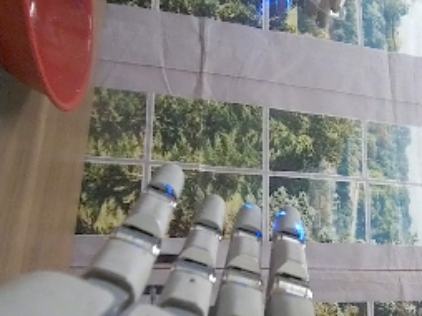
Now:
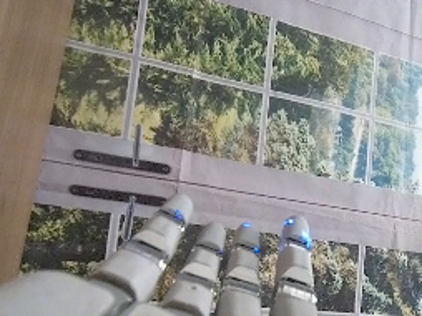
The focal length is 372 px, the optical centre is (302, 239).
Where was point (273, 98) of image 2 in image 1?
[272, 178]
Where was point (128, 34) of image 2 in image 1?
[139, 142]
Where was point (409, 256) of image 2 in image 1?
[417, 306]
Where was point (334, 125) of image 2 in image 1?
[331, 193]
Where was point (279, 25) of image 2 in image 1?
[272, 112]
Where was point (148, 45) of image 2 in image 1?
[157, 149]
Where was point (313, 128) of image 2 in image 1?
[312, 199]
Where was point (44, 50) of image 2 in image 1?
[68, 170]
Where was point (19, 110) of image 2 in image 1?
[51, 234]
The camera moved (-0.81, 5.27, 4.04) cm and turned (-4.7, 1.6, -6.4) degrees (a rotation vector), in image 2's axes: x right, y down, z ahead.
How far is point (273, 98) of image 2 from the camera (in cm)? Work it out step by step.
In image 1: (272, 178)
Lens distortion: small, but non-square pixels can throw off triangulation
Estimated depth ≈ 60.8 cm
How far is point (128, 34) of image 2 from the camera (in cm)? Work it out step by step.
In image 1: (139, 142)
Lens distortion: small, but non-square pixels can throw off triangulation
Estimated depth ≈ 54.3 cm
